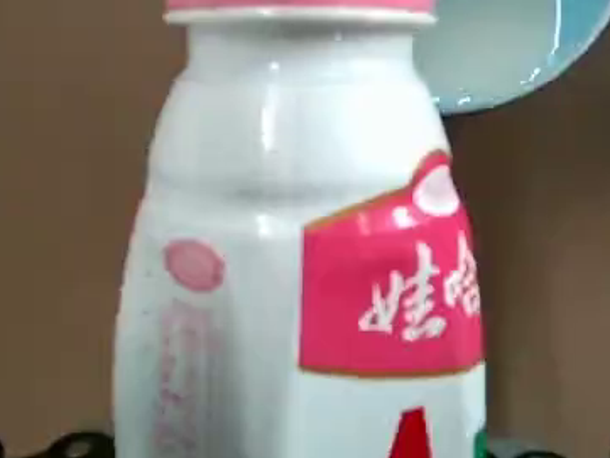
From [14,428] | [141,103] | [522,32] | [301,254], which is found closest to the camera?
[301,254]

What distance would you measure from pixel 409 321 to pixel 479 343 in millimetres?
15

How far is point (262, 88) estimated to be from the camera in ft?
0.286

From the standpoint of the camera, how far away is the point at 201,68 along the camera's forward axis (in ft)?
0.303

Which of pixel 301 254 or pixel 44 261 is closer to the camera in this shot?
pixel 301 254

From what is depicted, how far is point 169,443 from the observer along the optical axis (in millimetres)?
96

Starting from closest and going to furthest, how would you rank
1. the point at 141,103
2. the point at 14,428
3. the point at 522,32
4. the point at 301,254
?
1. the point at 301,254
2. the point at 522,32
3. the point at 141,103
4. the point at 14,428

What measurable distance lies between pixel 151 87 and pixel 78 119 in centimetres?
3.3

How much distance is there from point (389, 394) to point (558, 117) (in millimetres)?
149

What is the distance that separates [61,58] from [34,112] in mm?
24

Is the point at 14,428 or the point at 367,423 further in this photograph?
the point at 14,428

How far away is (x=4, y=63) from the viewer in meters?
0.266

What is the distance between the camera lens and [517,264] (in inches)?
8.40

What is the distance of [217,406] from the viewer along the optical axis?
9.1 centimetres

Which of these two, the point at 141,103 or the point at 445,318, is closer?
the point at 445,318

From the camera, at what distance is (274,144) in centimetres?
8.6

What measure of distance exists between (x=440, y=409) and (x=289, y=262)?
0.099 feet

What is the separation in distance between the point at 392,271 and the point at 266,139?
2.4cm

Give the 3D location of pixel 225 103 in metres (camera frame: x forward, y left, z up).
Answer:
(0.089, 0.011, 0.017)

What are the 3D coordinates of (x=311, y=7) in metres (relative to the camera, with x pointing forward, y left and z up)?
(0.084, -0.001, 0.029)

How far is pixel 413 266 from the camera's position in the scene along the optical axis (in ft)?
0.283

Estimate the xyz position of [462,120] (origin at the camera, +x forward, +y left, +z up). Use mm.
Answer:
(215, -53, 36)

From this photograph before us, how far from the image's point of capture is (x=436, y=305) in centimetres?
8.9
